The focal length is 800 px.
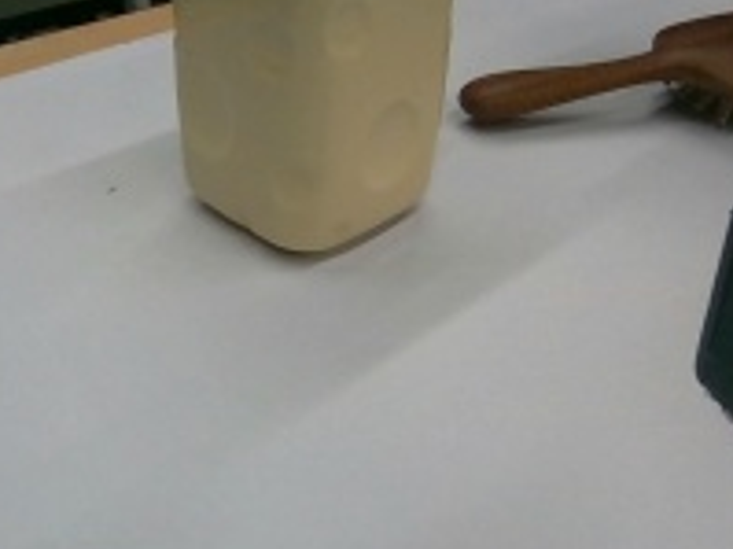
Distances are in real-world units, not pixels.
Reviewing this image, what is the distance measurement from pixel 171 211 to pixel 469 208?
0.407ft

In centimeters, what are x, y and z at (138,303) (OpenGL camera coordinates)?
(-8.0, -1.0, -27.4)

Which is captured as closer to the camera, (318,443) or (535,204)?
(318,443)

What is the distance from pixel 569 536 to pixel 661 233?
0.16m

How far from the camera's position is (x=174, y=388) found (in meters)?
0.24

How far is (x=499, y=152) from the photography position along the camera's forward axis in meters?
0.38

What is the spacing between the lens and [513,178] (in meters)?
0.36

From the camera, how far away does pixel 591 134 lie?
0.41 meters

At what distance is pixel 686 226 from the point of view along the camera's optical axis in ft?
1.12

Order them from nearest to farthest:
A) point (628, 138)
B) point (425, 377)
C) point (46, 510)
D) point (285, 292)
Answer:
point (46, 510) < point (425, 377) < point (285, 292) < point (628, 138)

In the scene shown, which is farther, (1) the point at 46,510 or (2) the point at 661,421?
(2) the point at 661,421

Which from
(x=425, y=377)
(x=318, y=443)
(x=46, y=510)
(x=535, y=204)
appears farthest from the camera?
(x=535, y=204)

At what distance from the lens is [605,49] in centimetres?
49.9

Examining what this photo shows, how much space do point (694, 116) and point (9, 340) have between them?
13.79 inches

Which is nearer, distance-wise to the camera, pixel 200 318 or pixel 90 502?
pixel 90 502

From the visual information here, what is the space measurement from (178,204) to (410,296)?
10.9 centimetres

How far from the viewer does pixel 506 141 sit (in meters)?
0.39

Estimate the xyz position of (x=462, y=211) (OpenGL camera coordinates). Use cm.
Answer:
(3.8, 2.6, -33.9)

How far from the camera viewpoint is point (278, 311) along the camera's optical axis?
277 mm

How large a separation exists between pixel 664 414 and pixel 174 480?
14.7cm

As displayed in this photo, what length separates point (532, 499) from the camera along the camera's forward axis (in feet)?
0.73

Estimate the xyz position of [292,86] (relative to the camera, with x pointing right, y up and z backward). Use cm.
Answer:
(-2.4, 6.0, -25.5)

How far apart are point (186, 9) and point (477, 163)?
0.16m
